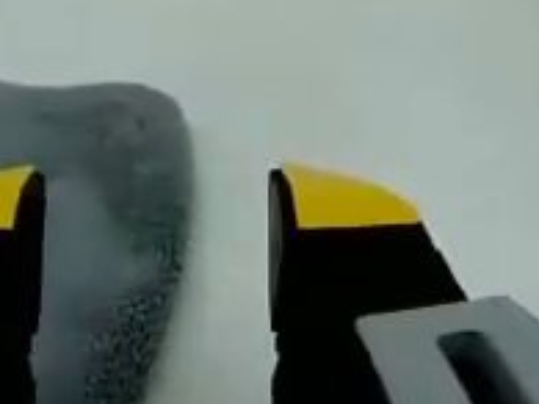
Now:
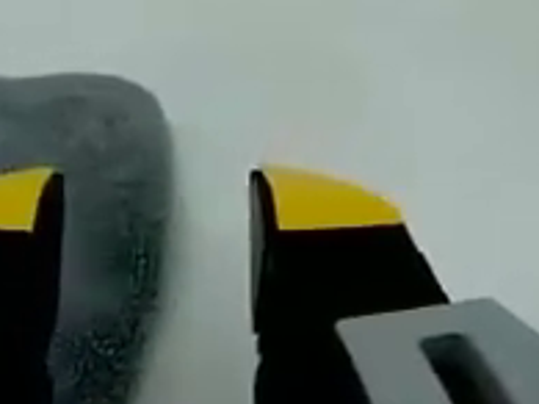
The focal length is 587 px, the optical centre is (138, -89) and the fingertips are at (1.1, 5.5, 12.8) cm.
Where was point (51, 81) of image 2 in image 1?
[88, 90]
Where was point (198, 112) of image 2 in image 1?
[214, 119]
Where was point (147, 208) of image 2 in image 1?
[170, 207]
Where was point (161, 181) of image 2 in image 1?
[182, 180]
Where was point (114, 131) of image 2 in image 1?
[146, 132]
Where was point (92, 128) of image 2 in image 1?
[128, 130]
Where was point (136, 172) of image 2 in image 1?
[161, 172]
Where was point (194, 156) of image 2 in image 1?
[212, 157]
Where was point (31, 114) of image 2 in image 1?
[67, 120]
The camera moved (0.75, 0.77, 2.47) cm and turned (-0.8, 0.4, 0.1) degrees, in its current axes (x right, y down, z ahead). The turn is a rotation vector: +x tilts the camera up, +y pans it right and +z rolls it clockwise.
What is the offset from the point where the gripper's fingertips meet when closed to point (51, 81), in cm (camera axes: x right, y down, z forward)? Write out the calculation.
Same point in image 1: (88, 90)
Lens distortion: small
Corrected for the turn = (88, 90) rotated by (0.8, -0.4, -0.1) degrees = (84, 81)
Parallax in x = 84 - 51 = 33 px
Pixels from centre = 84 - 138 = -54 px
Depth = (focal length · move right - pixels from centre · move ahead) / parallax = (587 · 0.75 - (-54) · 2.47) / 33 = (440.25 - (-133.38)) / 33 = 573.63 / 33 = 17.4 cm
Right of the camera ≈ -2.7 cm
Down from the camera ≈ 5.2 cm
Offset = (right, down, depth) - fingertips = (-2.7, 5.2, 17.4) - (1.1, 5.5, 12.8) = (-3.8, -0.3, 4.6) cm
Between the fingers? no
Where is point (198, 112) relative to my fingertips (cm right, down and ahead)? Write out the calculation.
Same point in image 1: (214, 119)
Lens distortion: too large to triangulate
Depth by eye ≈ 16.8 cm
Right of the camera ≈ 1.8 cm
Down from the camera ≈ 6.0 cm
Offset = (right, down, depth) - fingertips = (1.8, 6.0, 16.8) - (1.1, 5.5, 12.8) = (0.7, 0.5, 4.0) cm
Between the fingers? no
